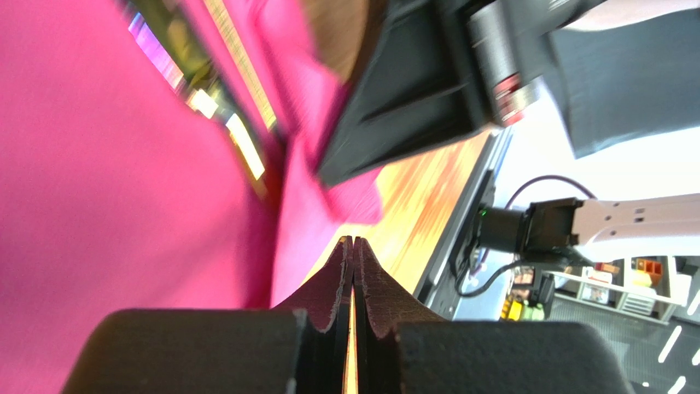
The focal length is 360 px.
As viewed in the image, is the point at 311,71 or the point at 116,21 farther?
the point at 311,71

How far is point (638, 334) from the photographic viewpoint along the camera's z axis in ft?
12.46

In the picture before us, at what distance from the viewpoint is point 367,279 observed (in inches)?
3.79

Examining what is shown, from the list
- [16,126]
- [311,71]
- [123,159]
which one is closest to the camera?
[16,126]

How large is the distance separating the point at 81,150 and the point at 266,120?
0.241 ft

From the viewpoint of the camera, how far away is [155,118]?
119 millimetres

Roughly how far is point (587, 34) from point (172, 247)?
395 mm

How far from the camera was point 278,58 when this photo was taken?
15.6 cm

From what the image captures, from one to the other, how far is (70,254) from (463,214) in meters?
0.44

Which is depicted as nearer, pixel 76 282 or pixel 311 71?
pixel 76 282

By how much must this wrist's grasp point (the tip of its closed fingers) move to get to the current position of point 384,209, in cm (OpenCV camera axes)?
(2.4, -1.2, 13.0)

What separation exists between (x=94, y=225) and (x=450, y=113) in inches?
5.78

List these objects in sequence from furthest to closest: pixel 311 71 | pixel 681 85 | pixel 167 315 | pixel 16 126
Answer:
pixel 681 85, pixel 311 71, pixel 16 126, pixel 167 315

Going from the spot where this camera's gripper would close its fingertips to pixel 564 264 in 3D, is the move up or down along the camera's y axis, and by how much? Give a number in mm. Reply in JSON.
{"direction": "down", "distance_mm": 58}

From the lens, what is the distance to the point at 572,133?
405 mm

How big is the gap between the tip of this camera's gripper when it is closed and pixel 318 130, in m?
0.06

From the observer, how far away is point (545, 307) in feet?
12.92

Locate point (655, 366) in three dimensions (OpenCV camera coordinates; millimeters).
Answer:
(3045, 1686, 3565)

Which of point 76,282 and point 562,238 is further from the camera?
point 562,238

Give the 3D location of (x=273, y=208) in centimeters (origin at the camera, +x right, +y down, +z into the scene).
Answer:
(-3.9, 0.4, 17.3)

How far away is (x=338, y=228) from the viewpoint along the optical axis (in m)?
0.22

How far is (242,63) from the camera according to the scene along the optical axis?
14.5cm

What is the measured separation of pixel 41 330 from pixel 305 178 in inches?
4.52

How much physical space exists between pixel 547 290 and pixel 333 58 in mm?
4553

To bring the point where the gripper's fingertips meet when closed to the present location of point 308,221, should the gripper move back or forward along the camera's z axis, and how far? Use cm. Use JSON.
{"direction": "forward", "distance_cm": 3.9}

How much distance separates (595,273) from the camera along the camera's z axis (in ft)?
13.43

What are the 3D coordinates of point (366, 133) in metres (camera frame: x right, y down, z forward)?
(0.006, -0.031, 0.168)
